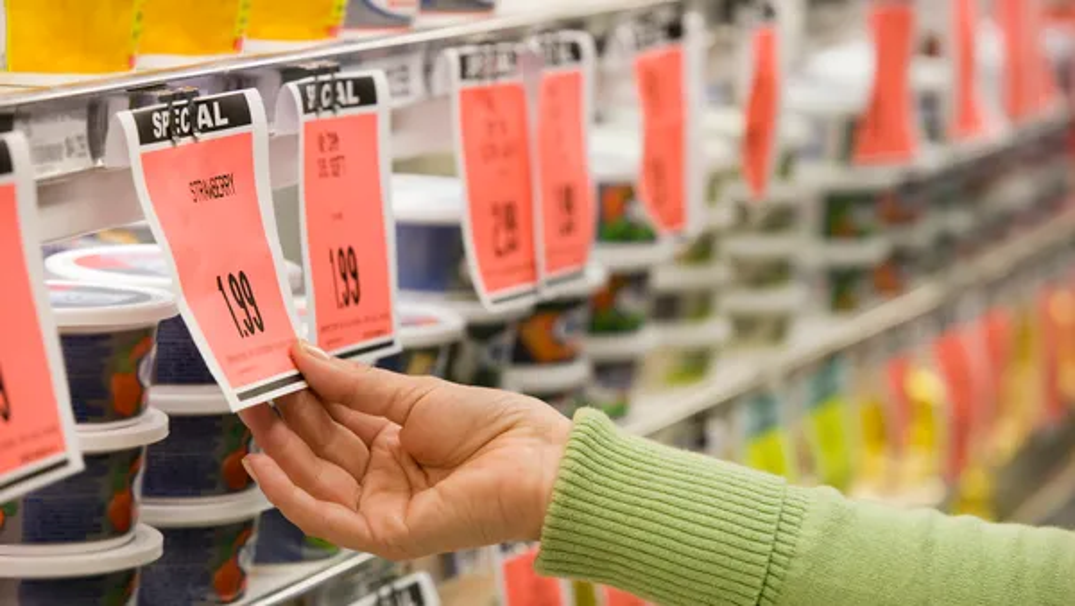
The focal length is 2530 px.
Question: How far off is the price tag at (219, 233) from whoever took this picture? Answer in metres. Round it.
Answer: 1.4 metres

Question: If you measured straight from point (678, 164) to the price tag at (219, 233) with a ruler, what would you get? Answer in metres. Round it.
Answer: 0.6 metres

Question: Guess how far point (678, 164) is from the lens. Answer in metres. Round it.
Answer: 2.0 metres

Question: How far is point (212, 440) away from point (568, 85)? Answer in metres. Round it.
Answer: 0.4 metres

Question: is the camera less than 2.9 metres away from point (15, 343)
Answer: yes

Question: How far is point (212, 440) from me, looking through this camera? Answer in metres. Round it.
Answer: 1.6 metres

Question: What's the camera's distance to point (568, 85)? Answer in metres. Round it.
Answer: 1.8 metres

